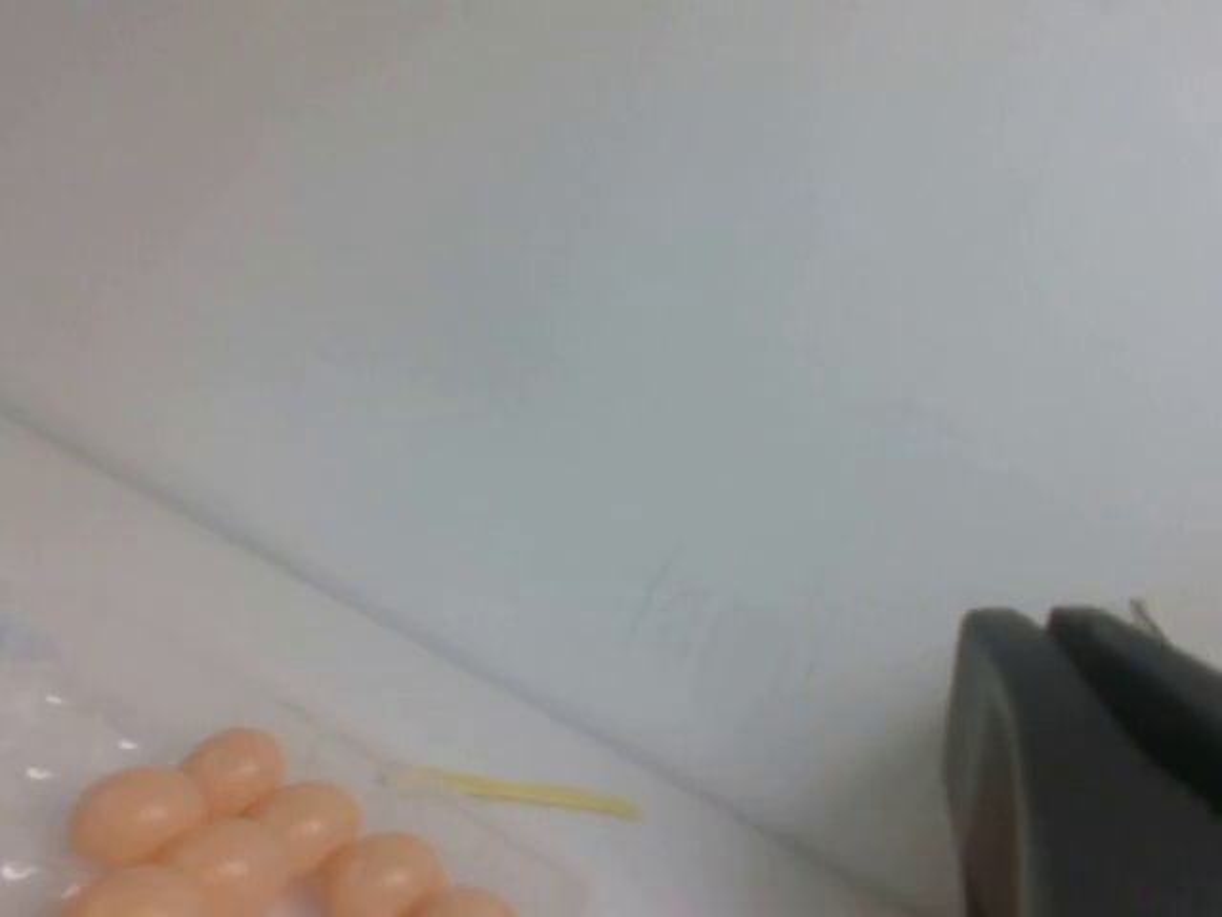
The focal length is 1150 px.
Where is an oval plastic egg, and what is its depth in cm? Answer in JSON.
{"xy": [142, 807], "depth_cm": 47.5}
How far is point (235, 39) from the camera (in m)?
0.81
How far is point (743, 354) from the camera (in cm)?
73.4
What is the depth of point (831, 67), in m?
0.68
